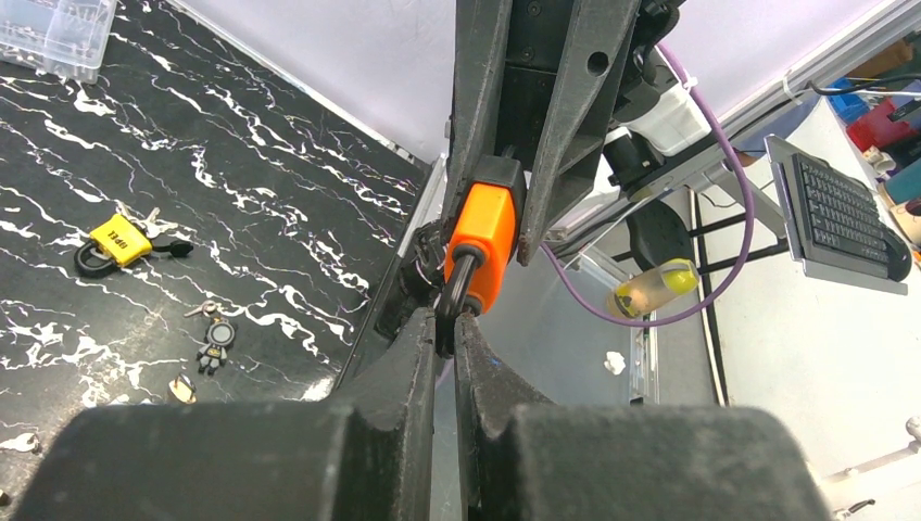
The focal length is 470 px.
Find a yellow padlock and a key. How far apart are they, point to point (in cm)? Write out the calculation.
Yellow padlock: at (123, 241), depth ≈ 48.6 cm
Key: at (209, 306), depth ≈ 52.9 cm
Offset across the image ≈ 10.0 cm
Depth offset = 52.9 - 48.6 = 4.3 cm
Straight-line distance = sqrt(offset across the image^2 + depth offset^2) = sqrt(10.0^2 + 4.3^2) = 10.9 cm
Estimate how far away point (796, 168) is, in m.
0.616
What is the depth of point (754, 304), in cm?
253.3
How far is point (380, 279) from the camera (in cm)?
67.6
